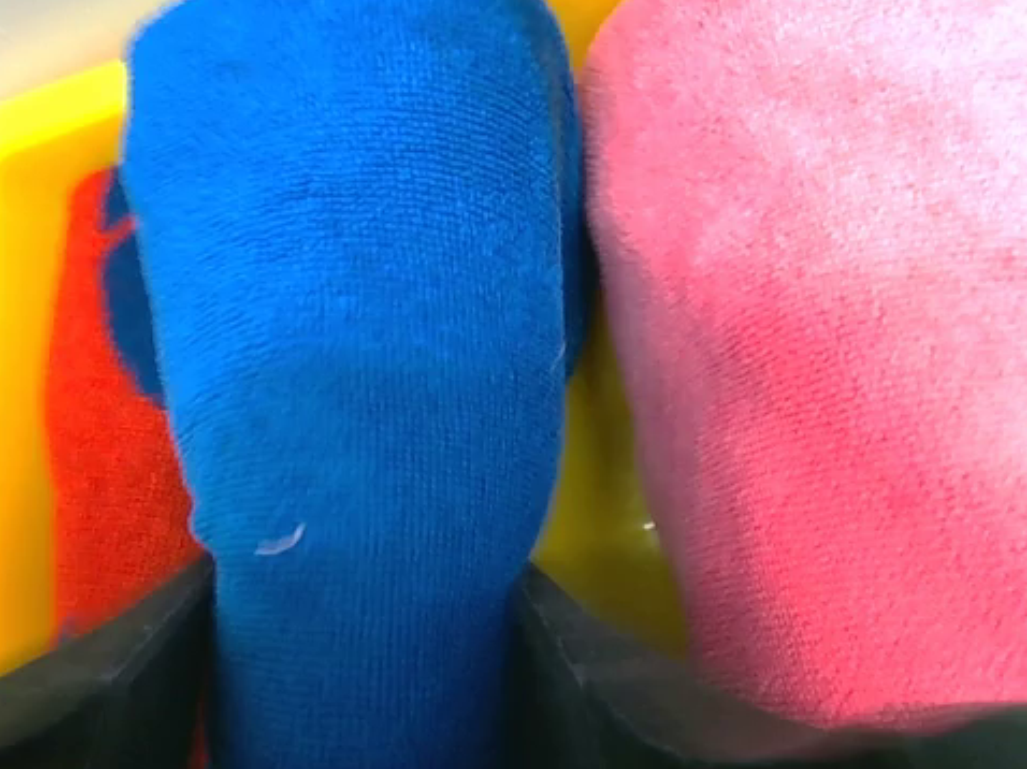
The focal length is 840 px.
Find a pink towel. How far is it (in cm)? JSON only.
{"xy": [834, 129], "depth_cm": 11.2}
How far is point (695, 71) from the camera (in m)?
0.126
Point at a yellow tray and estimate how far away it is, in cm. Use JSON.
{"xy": [29, 151], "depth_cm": 18.9}
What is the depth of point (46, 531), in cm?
19.1
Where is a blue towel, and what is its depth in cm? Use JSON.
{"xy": [353, 166], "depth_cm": 11.0}
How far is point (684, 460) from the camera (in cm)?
12.6
